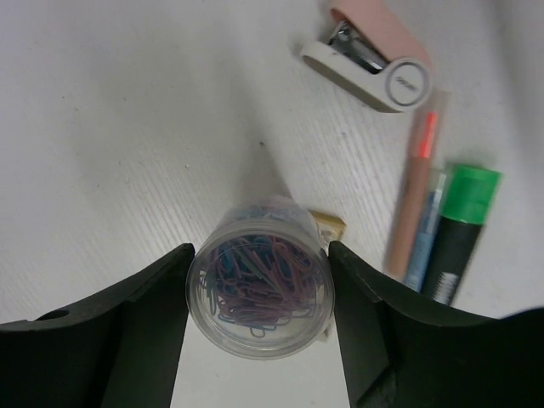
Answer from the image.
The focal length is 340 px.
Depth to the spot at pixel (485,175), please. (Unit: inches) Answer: Around 7.5 inches
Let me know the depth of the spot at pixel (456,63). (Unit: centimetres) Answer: Around 18.8 centimetres
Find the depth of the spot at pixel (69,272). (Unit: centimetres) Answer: Around 21.6 centimetres
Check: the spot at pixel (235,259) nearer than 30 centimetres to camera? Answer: Yes
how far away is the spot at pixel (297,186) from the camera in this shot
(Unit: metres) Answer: Around 0.205 metres
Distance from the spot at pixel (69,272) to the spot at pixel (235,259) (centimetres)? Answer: Around 15.1 centimetres
